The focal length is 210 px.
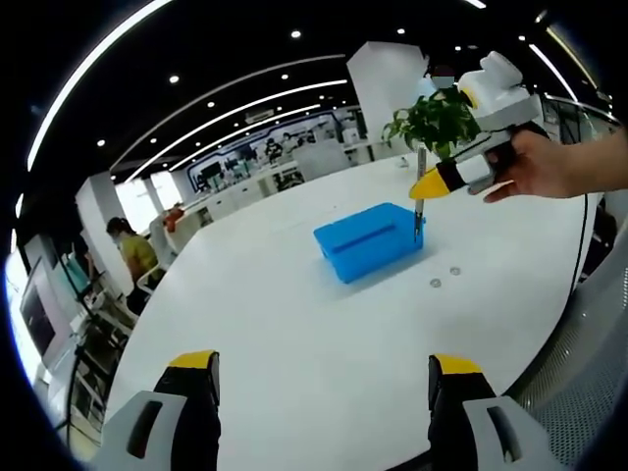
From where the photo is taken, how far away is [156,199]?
13.000 ft

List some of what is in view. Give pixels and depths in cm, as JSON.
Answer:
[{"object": "tweezers", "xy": [420, 211], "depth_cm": 21.6}]

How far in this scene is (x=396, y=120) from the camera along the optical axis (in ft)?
2.112

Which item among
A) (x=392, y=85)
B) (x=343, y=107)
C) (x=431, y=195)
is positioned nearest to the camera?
(x=431, y=195)

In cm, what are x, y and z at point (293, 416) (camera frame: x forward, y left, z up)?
(16.2, 3.3, -16.4)

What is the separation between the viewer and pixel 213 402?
6.2cm

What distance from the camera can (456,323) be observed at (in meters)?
0.196

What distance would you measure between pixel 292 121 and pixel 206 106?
2257 millimetres

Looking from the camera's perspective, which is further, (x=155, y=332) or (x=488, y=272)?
(x=155, y=332)

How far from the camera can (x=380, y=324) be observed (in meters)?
0.235

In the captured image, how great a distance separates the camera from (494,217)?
0.336 metres

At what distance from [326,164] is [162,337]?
67.83 inches

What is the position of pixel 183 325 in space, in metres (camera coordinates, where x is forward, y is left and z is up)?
(0.335, 0.294, -0.144)

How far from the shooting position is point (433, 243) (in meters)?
0.331

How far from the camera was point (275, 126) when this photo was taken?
440.9 cm

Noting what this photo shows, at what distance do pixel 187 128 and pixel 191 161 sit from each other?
3.785 ft

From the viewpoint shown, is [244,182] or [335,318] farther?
[244,182]

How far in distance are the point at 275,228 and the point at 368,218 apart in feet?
1.061
